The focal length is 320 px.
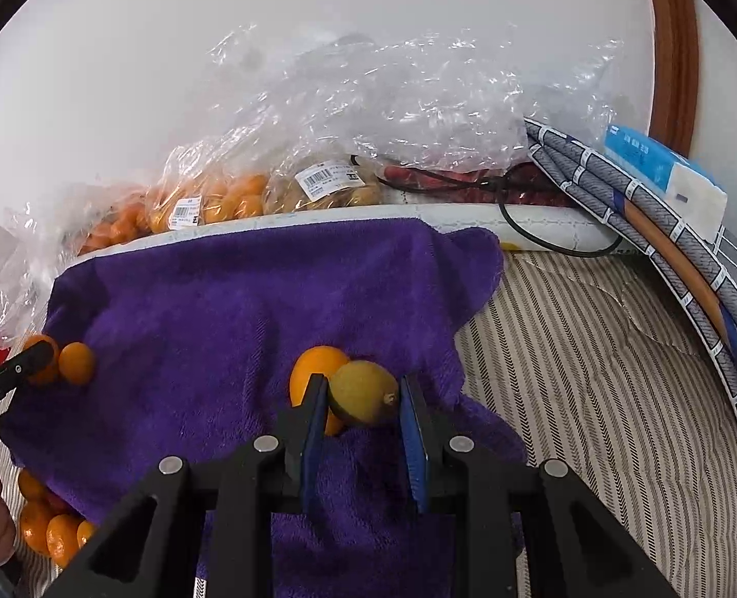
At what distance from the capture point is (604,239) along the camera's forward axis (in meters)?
0.191

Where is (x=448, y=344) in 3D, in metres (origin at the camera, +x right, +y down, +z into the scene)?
(0.033, 0.019, 0.124)

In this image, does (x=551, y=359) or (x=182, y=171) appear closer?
(x=551, y=359)

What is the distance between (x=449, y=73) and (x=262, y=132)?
0.673 ft

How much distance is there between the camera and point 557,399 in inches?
5.55

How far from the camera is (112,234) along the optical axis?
0.292 meters

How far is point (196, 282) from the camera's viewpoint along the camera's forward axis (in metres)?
0.228

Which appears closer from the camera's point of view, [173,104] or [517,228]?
[517,228]

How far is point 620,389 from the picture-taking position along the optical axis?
0.442ft

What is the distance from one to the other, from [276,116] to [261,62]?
7.5cm

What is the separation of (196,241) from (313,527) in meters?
0.215

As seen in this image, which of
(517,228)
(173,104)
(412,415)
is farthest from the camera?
(173,104)

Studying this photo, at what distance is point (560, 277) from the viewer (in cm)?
20.3

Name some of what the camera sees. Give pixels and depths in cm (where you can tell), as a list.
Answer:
- purple towel [234, 315]: 20.0 cm
- folded checked cloth [665, 222]
- striped bed cover [588, 366]: 15.0 cm
- orange [312, 367]
- white ledge [460, 212]: 21.4 cm
- yellow-green fruit [364, 399]: 10.2 cm

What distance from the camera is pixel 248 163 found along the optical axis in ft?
0.987

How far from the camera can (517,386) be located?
0.495 ft

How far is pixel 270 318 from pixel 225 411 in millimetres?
66

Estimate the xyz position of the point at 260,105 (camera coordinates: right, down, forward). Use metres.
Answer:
(-0.118, -0.214, 0.286)
